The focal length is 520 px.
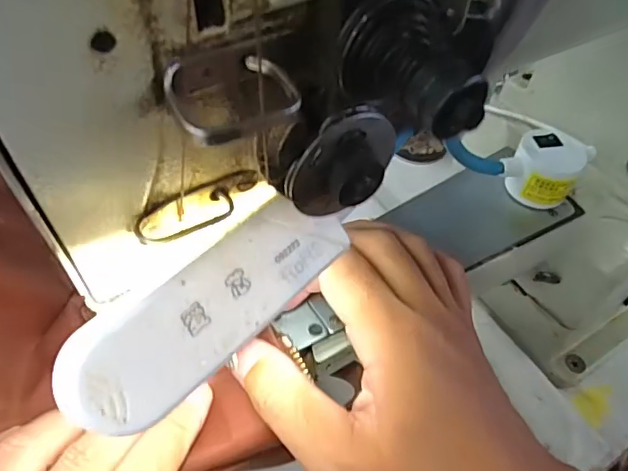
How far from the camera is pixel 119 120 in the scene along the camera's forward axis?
88mm

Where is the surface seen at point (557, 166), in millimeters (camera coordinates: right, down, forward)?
(134, -38, 286)

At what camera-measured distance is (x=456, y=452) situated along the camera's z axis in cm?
17.6

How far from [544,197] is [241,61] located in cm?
24.5

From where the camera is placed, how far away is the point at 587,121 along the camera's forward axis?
0.31 metres

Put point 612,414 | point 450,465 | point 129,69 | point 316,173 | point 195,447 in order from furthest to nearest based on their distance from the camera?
point 612,414
point 195,447
point 450,465
point 316,173
point 129,69

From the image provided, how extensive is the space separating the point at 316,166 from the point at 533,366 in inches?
13.27

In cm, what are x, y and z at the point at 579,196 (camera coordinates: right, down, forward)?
(16.1, -2.4, 31.3)

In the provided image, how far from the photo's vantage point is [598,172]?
0.31 metres

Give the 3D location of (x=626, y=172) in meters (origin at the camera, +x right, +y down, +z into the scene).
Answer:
(0.182, -0.037, 0.301)

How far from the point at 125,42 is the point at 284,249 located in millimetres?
64

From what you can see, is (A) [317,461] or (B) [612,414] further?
(B) [612,414]

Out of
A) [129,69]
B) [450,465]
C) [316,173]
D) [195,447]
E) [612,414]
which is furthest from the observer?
[612,414]

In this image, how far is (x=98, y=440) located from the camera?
0.18 metres

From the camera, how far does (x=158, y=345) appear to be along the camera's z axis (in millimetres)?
107

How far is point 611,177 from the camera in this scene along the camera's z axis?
1.013 feet

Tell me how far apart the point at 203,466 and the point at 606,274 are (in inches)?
10.30

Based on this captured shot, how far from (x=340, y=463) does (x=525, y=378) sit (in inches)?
9.55

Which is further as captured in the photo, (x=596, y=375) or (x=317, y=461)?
(x=596, y=375)

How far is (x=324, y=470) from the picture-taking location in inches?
7.28

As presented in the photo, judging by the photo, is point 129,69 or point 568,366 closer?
point 129,69

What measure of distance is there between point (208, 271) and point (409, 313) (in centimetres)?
10.2

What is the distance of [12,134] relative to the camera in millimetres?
81
